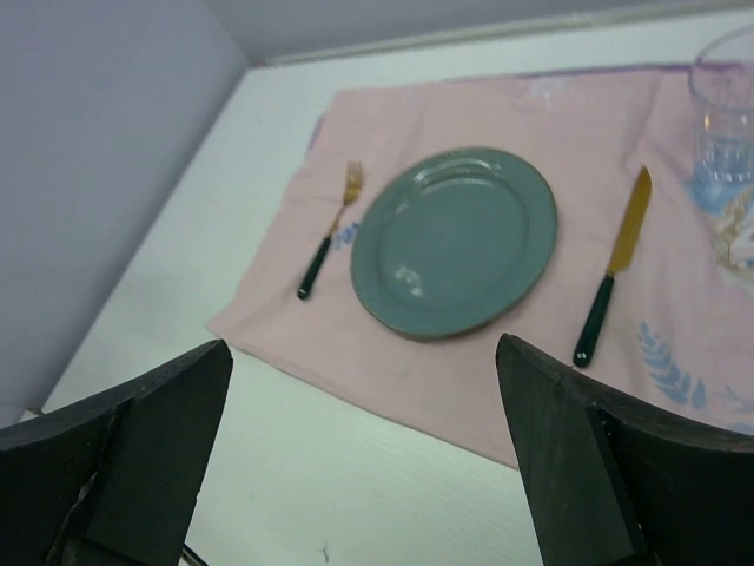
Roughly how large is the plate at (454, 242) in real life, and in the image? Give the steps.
Physical size ≈ 22.1 cm
Edge pixels: (377, 319), (531, 165)
Size in the image = sqrt((531 - 377)^2 + (319 - 165)^2) = 218 px
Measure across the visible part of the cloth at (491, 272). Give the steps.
Physical size ≈ 51.7 cm
Edge pixels: (235, 294), (715, 254)
Size in the image = sqrt((715 - 235)^2 + (294 - 254)^2) = 482 px
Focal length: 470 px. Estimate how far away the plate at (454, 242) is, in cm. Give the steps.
Distance = focal length * physical size / size in the image = 470 * 22.1 / 218 = 47.6 cm
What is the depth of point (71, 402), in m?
0.682
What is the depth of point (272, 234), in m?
0.634
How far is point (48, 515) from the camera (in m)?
0.068
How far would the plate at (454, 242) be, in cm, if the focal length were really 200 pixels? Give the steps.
Distance = focal length * physical size / size in the image = 200 * 22.1 / 218 = 20.3 cm
